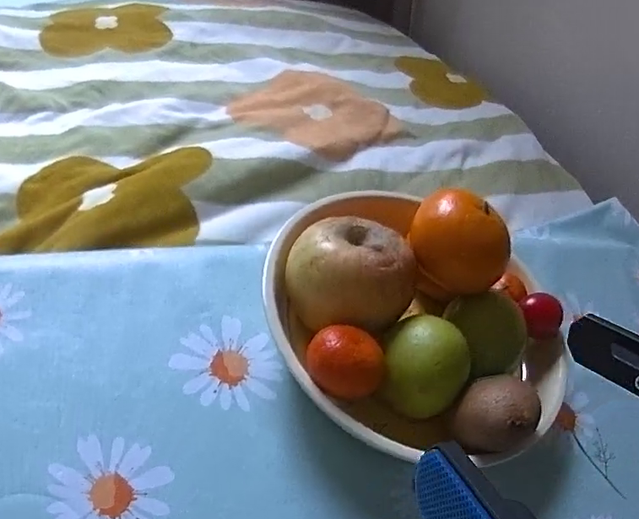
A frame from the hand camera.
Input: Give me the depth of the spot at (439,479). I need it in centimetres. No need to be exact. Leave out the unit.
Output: 11
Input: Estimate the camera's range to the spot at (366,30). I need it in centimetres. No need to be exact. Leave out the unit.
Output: 121
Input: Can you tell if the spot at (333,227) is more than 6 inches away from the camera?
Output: yes
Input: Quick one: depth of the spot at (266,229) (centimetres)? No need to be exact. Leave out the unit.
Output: 62
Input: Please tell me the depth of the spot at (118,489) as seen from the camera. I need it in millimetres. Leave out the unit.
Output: 214
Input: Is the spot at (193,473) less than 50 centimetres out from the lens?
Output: yes
